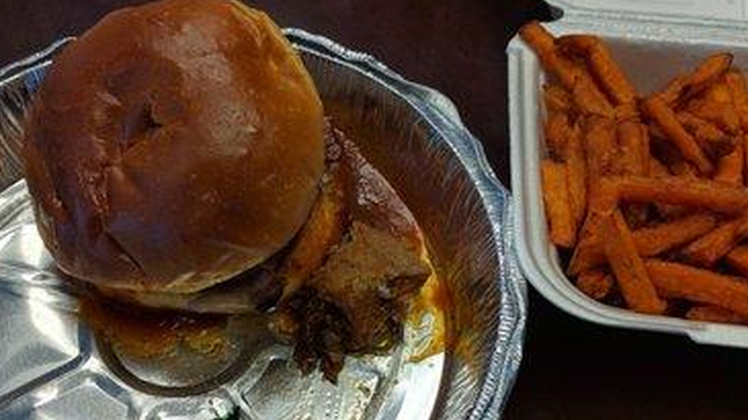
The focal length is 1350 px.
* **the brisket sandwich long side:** 0.142 metres
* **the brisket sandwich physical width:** 0.097 metres
